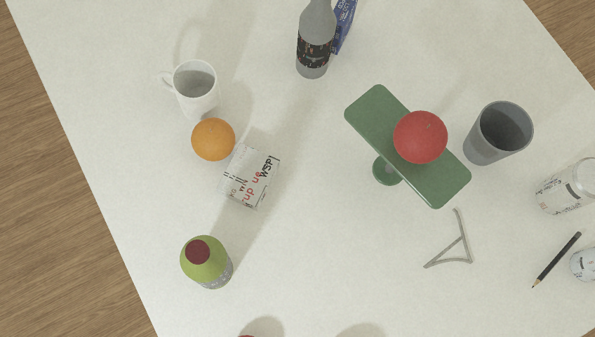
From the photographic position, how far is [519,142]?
2.703 ft

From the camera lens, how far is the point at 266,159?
2.764 ft

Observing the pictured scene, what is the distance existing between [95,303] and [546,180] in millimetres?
1281

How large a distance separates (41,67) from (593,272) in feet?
3.243

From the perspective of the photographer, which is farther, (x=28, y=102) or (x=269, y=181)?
(x=28, y=102)

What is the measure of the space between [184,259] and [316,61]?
0.406m

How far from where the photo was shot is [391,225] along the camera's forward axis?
84.7 centimetres

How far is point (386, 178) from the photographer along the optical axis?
2.835 feet

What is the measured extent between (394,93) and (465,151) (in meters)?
0.163

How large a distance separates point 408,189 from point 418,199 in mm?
23

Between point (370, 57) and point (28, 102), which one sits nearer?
point (370, 57)

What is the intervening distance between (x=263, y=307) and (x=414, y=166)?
32.0 centimetres

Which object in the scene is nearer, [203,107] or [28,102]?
[203,107]

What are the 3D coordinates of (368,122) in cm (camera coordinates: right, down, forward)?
(10.8, -6.9, 76.2)

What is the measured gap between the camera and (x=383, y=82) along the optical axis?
930 millimetres

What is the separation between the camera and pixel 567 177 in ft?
2.546

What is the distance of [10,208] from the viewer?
62.66 inches

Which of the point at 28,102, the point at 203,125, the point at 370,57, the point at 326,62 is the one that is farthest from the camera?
the point at 28,102

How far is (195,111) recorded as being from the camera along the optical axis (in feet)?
2.769

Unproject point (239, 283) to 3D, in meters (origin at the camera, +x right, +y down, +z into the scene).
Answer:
(-0.092, 0.183, 0.806)

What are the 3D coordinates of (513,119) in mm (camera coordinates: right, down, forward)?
(357, -81, 835)

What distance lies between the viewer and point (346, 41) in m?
0.954

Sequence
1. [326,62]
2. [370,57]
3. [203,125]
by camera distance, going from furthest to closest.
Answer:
[370,57]
[326,62]
[203,125]
